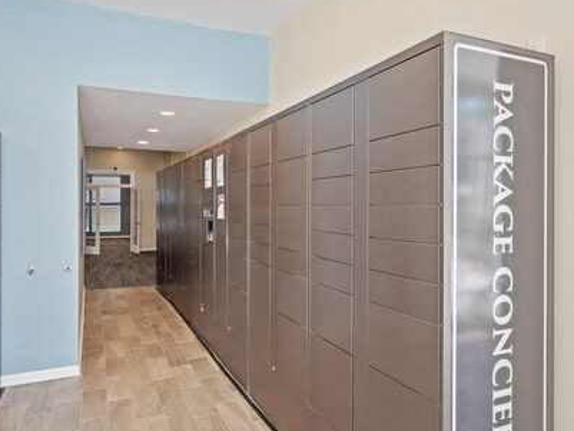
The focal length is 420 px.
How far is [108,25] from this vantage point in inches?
153

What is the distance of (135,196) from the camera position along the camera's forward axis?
9.77 m

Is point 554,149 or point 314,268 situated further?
point 314,268

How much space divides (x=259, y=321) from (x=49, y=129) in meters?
2.54

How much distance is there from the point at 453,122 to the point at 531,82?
1.52 ft

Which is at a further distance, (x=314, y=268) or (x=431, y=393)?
(x=314, y=268)

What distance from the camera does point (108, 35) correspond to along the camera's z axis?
3880mm

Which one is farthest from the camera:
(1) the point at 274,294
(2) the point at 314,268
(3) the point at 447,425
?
(1) the point at 274,294

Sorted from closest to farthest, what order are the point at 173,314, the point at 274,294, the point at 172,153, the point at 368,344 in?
the point at 368,344 < the point at 274,294 < the point at 173,314 < the point at 172,153

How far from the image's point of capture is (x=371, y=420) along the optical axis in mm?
1844

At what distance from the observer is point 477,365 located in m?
1.49

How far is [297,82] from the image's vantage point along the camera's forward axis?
395 centimetres

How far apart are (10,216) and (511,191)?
3.83 metres

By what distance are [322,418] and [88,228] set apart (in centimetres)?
833

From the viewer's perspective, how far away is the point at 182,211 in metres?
5.53

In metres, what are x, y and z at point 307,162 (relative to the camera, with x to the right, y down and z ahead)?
(0.11, -0.30, 2.40)

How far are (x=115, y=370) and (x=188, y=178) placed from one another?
2.33 metres

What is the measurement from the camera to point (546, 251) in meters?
1.65

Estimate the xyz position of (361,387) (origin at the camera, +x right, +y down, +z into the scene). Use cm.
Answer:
(34, 78, 192)

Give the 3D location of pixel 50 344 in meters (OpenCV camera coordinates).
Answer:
(-2.09, 1.14, 3.71)

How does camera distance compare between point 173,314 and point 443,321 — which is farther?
point 173,314

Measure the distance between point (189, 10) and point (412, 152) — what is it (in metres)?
3.16

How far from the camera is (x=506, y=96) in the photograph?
5.09ft
